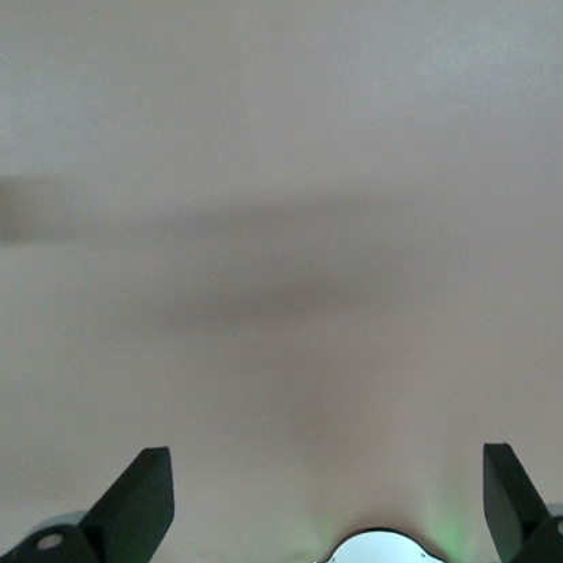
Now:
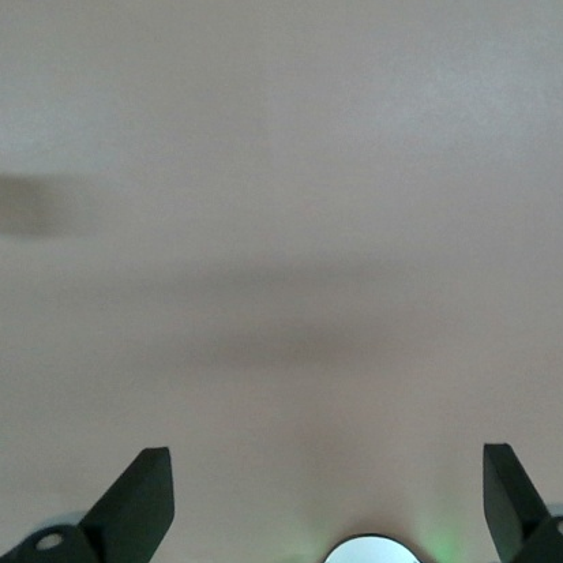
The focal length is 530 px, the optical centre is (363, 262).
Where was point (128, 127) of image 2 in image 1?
[96, 121]
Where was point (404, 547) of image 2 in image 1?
[410, 539]
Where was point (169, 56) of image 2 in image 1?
[134, 40]
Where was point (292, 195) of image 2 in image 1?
[278, 189]
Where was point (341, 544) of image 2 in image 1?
[347, 539]
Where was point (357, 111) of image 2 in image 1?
[345, 94]
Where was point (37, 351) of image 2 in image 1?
[21, 360]
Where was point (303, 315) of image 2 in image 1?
[297, 314]
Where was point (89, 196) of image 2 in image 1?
[60, 198]
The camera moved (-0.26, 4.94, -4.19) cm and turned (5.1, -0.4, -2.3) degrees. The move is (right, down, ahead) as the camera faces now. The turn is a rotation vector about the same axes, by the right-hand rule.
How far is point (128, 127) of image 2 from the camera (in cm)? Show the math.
Match in image 1: (96, 121)
Lens distortion: small
With the camera's turn undone = (96, 121) rotated by (-5.1, 0.4, 2.3) degrees = (111, 161)
Parallax in y = 161 − 127 = 34 px
Pixels from centre = 161 − 262 = -101 px
Depth = (focal length × move down − pixels from centre × move ahead) ÷ parallax = (530 × 4.94 − (-101) × (-4.19)) ÷ 34 = (2618.2 − 423.19) ÷ 34 = 2195.01 ÷ 34 = 64.6 cm
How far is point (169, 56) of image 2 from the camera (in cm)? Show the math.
Match in image 1: (134, 40)
Lens distortion: small
With the camera's turn undone = (134, 40) rotated by (-5.1, 0.4, 2.3) degrees = (154, 86)
Parallax in y = 86 − 56 = 30 px
Pixels from centre = 86 − 262 = -176 px
Depth = (focal length × move down − pixels from centre × move ahead) ÷ parallax = (530 × 4.94 − (-176) × (-4.19)) ÷ 30 = (2618.2 − 737.44) ÷ 30 = 1880.76 ÷ 30 = 62.7 cm
